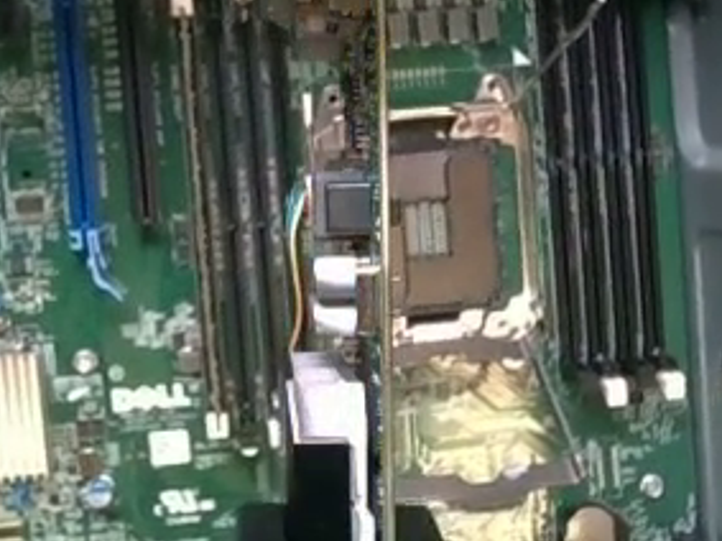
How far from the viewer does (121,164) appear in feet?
1.095

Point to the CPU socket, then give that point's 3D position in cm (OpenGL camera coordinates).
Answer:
(445, 228), at (2.9, 1.5, -35.4)

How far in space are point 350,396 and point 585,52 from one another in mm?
250

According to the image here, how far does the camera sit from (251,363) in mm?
344

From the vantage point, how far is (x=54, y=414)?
0.341m

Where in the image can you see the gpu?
(338, 276)

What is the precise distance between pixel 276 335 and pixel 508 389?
0.084 metres

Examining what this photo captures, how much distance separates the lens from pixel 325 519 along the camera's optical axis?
126 mm

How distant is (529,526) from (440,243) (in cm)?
10.4

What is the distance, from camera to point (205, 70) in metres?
0.332

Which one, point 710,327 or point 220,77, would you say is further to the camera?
point 710,327

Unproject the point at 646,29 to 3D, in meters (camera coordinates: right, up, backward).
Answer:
(0.099, 0.085, -0.355)

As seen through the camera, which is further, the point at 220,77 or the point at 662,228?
the point at 662,228

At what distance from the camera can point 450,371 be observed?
35.9cm

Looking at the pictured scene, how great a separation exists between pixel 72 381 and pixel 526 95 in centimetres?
18.5

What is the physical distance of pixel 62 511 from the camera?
34.6cm

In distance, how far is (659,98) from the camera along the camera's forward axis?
36.0 centimetres

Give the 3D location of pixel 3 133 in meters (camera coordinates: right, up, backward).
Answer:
(-0.121, 0.046, -0.327)
